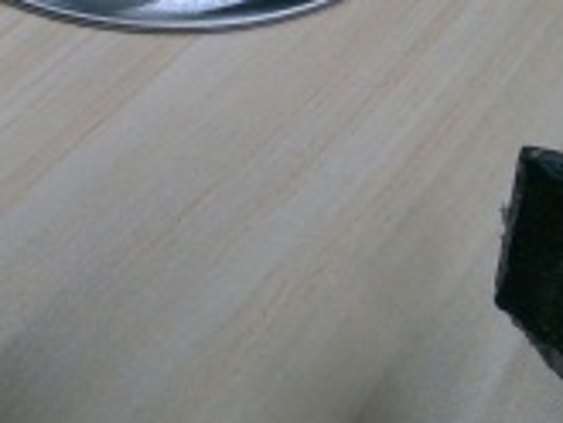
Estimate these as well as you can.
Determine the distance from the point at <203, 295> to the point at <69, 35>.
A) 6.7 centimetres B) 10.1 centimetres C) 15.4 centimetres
A) 6.7 centimetres
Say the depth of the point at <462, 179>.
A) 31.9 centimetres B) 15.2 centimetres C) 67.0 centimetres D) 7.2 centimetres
B) 15.2 centimetres
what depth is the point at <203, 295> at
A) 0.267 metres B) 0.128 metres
B) 0.128 metres
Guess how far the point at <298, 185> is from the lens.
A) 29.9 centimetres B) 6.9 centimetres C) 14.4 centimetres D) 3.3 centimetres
C) 14.4 centimetres
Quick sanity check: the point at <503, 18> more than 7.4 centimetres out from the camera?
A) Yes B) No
A) Yes
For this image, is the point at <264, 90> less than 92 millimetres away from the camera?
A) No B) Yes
A) No
